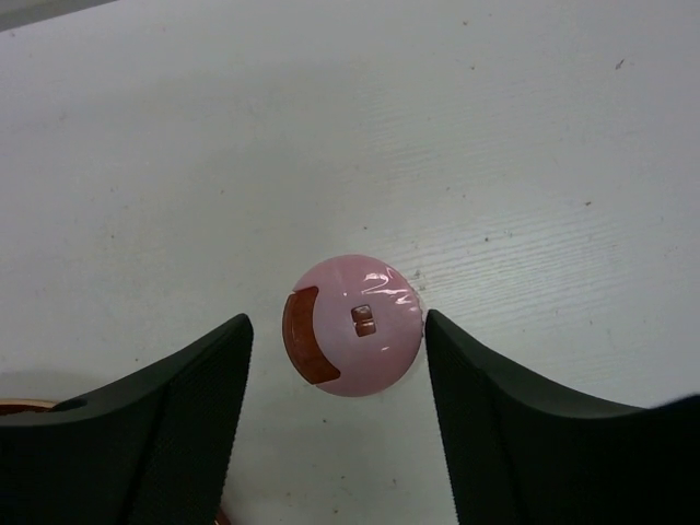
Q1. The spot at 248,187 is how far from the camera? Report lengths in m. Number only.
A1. 0.269

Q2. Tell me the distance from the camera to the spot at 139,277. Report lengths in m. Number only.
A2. 0.266

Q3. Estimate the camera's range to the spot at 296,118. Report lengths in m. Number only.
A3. 0.274

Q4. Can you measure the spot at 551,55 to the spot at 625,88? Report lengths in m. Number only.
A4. 0.048

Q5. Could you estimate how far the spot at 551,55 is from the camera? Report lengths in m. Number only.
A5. 0.264

